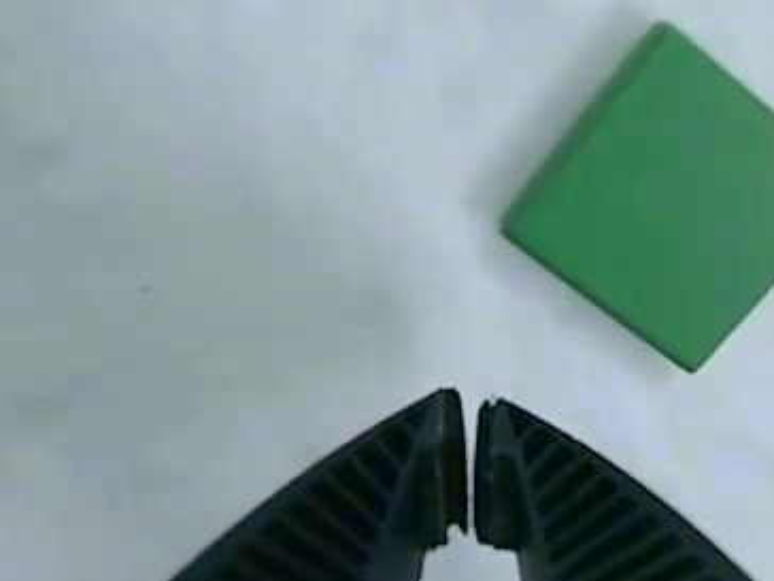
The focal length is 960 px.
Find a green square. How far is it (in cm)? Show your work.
Pixel: (681, 194)
Opposite edges: (592, 302), (761, 102)
Apparent size = √((761 - 592)² + (302 - 102)²) = 262 px
Actual size ≈ 3.6 cm
Distance from the camera = focal length × actual size / apparent size = 960 × 3.6 / 262 = 13.2 cm
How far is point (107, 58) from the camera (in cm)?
14.0
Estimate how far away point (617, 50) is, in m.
0.138
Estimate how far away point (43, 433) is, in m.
0.156
